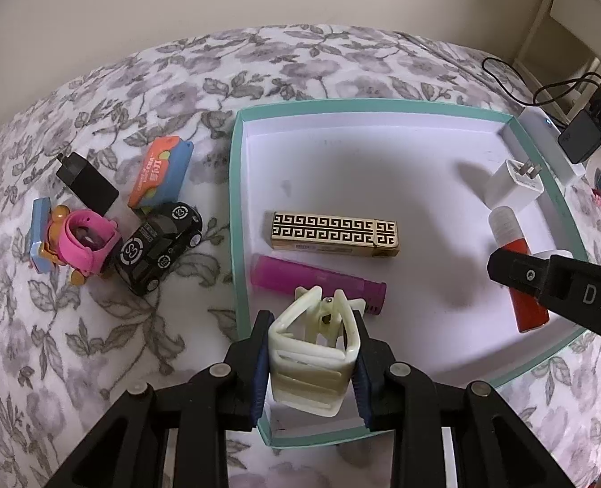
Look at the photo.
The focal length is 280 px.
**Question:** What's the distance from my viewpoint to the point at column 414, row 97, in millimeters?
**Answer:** Roughly 253 millimeters from the viewpoint.

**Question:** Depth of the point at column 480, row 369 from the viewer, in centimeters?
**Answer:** 14.3 centimeters from the camera.

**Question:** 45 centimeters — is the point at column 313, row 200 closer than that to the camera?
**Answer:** Yep.

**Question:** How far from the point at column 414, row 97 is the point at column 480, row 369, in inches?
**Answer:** Estimated: 10.6 inches.

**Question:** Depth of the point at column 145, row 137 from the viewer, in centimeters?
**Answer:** I'd estimate 22.5 centimeters.

